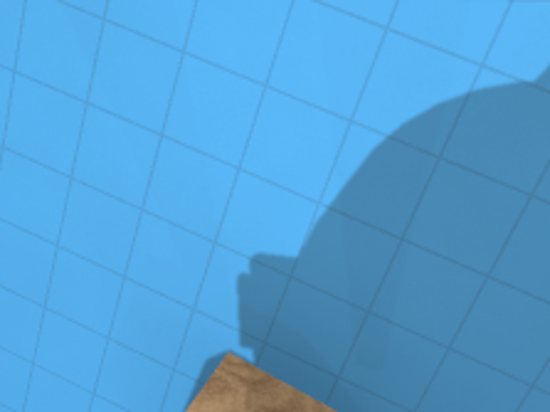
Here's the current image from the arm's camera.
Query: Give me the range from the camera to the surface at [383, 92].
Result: 152 mm.
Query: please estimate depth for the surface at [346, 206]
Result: 162 mm.
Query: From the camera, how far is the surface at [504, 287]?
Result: 157 mm.
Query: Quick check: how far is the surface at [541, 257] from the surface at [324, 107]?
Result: 54 mm.
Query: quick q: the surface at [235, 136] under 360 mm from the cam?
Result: Yes.
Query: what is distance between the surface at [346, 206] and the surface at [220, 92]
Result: 36 mm.
